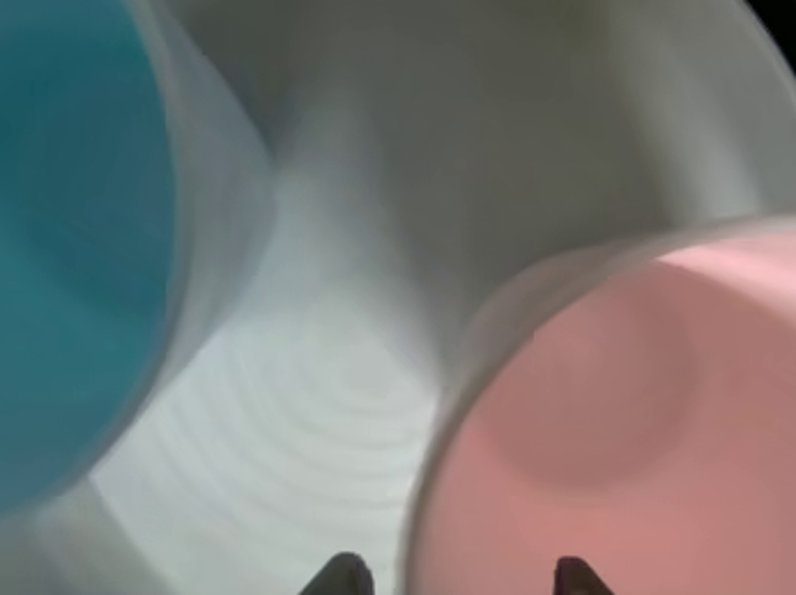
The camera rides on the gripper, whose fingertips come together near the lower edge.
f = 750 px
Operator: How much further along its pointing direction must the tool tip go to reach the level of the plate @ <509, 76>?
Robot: 3.5 in
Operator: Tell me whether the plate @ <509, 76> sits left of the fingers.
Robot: No
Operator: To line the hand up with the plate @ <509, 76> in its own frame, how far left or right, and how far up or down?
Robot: Right: 0.4 in, up: 2.1 in
